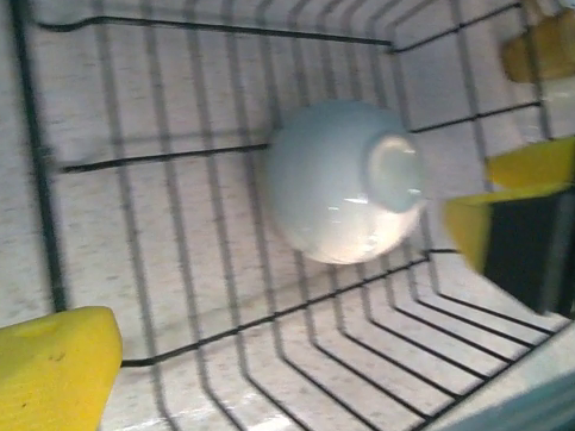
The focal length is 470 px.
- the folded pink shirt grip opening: Not in this picture
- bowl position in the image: (342, 180)
